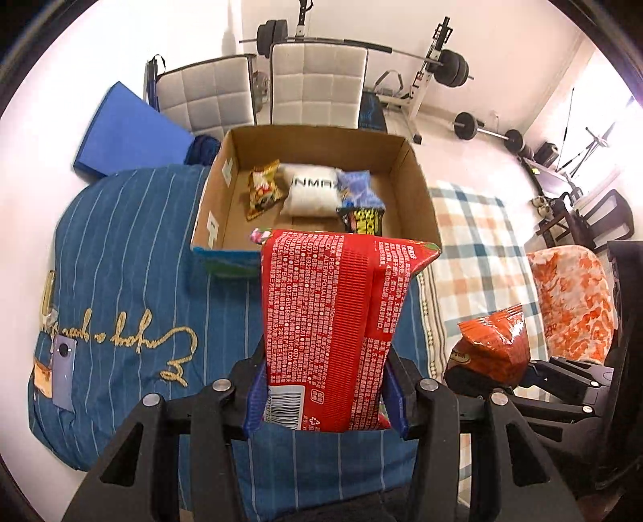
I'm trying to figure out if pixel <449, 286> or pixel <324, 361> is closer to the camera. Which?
pixel <324, 361>
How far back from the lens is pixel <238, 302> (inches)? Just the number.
14.7
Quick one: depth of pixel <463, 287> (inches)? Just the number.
16.6
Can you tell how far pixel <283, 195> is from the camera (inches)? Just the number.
17.4
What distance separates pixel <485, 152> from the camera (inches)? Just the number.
73.0
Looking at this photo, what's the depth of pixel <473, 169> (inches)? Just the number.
66.5
